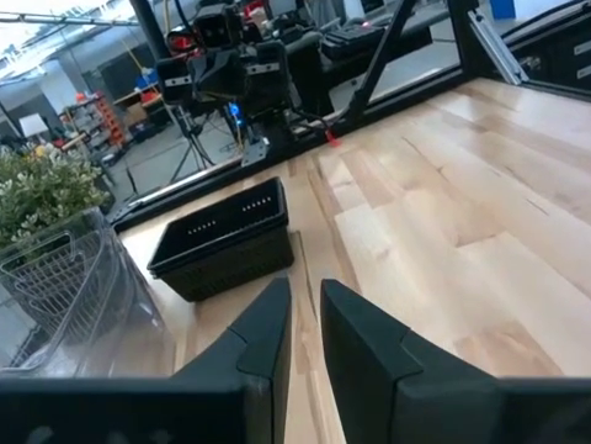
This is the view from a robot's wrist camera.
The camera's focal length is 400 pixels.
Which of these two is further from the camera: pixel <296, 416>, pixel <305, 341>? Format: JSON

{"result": "pixel <305, 341>"}

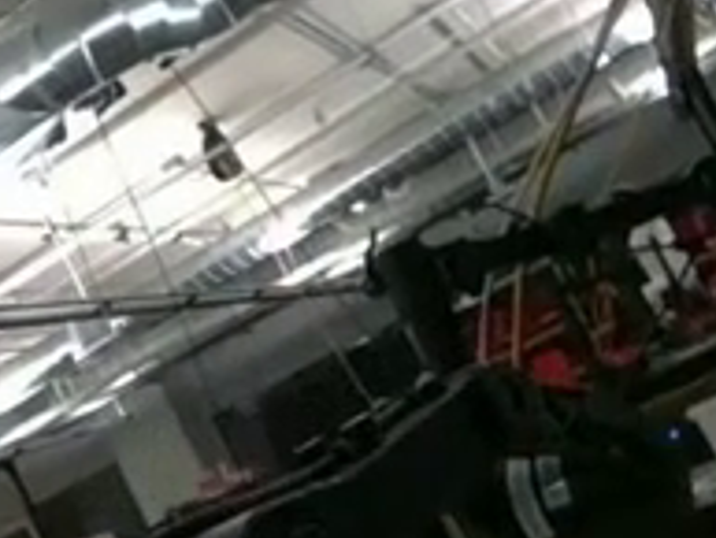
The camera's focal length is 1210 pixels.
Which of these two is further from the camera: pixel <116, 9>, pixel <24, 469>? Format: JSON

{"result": "pixel <24, 469>"}

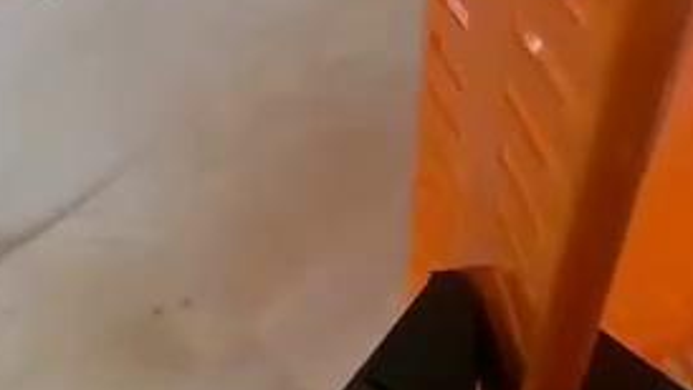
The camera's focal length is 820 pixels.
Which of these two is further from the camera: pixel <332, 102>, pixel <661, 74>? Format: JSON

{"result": "pixel <332, 102>"}

